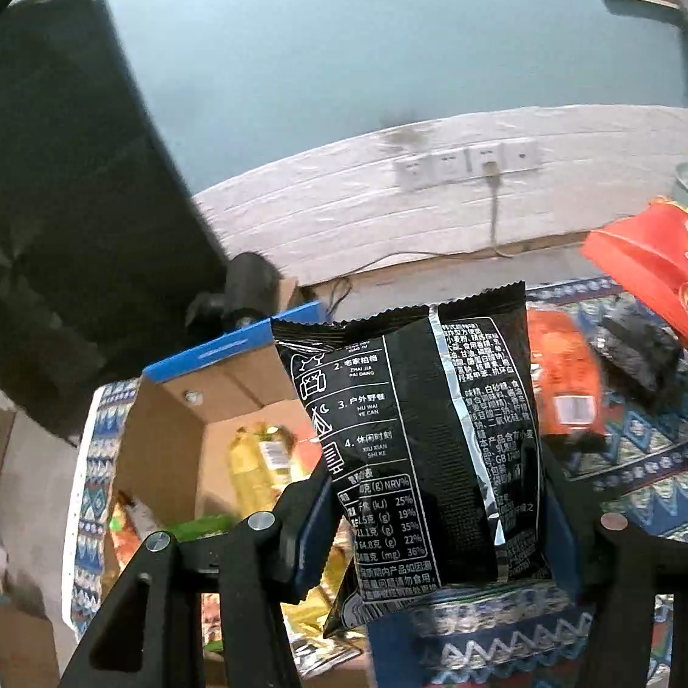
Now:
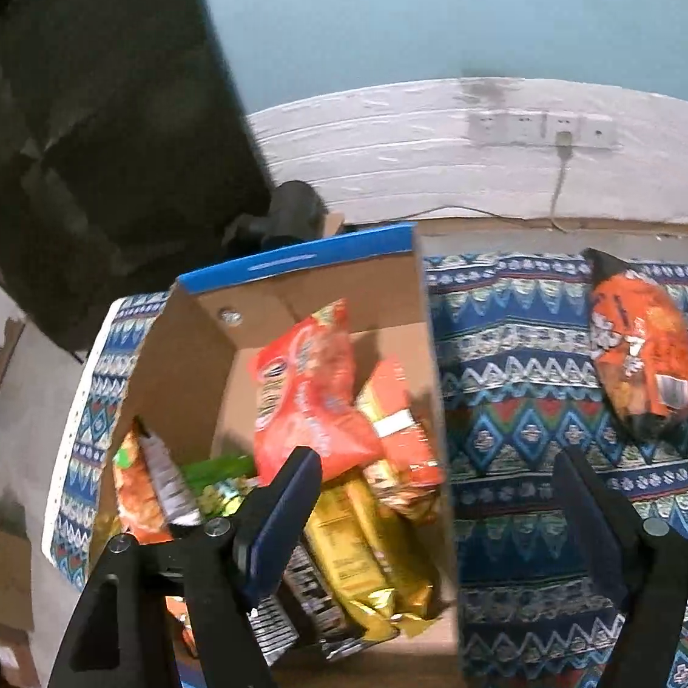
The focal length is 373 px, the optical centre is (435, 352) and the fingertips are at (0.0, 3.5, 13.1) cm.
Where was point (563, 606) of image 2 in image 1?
[500, 616]
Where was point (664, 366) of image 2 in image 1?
[563, 387]
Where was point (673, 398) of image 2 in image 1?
[576, 416]
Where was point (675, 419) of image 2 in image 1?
[589, 432]
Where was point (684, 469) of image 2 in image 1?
[616, 475]
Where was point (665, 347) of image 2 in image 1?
[563, 369]
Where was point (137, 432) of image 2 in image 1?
[123, 502]
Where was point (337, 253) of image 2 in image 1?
[265, 335]
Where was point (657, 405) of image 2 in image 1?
[558, 425]
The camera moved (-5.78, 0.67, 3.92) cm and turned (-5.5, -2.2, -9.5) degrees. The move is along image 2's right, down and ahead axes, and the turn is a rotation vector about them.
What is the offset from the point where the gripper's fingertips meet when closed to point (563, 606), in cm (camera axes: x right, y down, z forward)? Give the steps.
In image 1: (500, 616)
Lens distortion: too large to triangulate
Depth by eye ≈ 19.2 cm
Right of the camera ≈ 8.4 cm
Down from the camera ≈ 16.7 cm
Offset = (right, down, depth) - fingertips = (8.4, 16.7, 19.2) - (0.0, 3.5, 13.1) = (8.4, 13.2, 6.1) cm
Between the fingers? no
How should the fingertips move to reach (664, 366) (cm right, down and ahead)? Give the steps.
In image 1: (563, 387)
Lens distortion: too large to triangulate
Depth by eye ≈ 22.6 cm
Right of the camera ≈ 16.0 cm
Down from the camera ≈ 1.0 cm
Offset = (right, down, depth) - fingertips = (16.0, 1.0, 22.6) - (0.0, 3.5, 13.1) = (16.0, -2.5, 9.5) cm
Between the fingers? no
